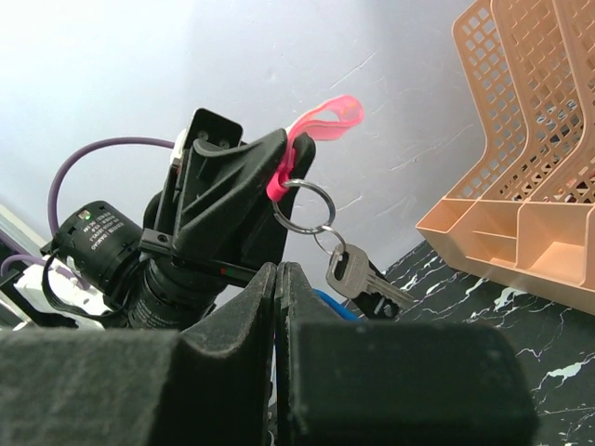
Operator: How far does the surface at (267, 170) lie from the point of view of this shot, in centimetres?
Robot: 16.5cm.
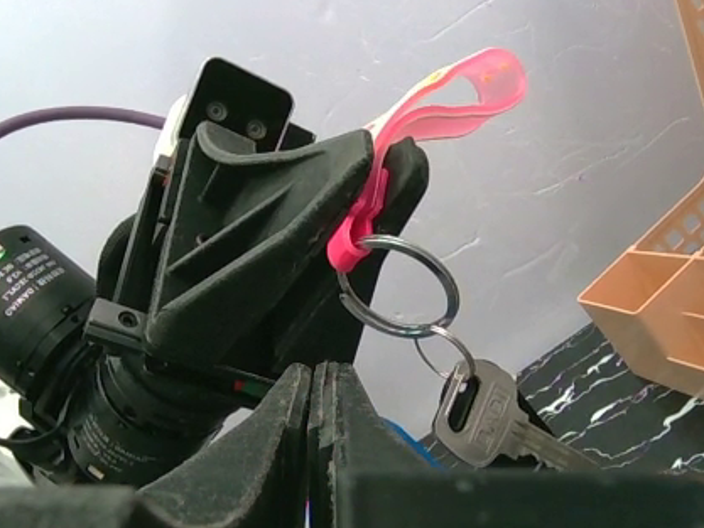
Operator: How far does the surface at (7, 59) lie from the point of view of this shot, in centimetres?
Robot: 67.5cm.
